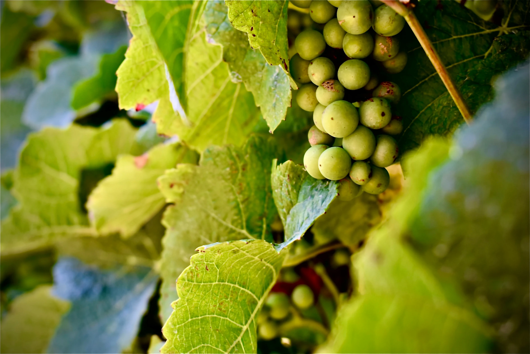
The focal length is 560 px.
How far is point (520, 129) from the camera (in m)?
0.142
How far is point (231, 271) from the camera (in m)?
0.222
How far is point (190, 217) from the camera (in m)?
0.261
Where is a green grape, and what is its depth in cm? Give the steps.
Location: (339, 119)
Edge pixels: (326, 132), (354, 106)
Size in pixels = sqrt((354 - 326)^2 + (132 - 106)^2) = 38 px
True size ≈ 1.4 cm
Depth = focal length * true size / size in pixels = 560 * 1.4 / 38 = 20.6 cm
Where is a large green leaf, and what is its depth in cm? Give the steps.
Location: (215, 205)
Edge pixels: (161, 316), (271, 138)
Size in pixels = sqrt((271 - 161)^2 + (316 - 138)^2) = 209 px
True size ≈ 9.6 cm
Depth = focal length * true size / size in pixels = 560 * 9.6 / 209 = 25.7 cm
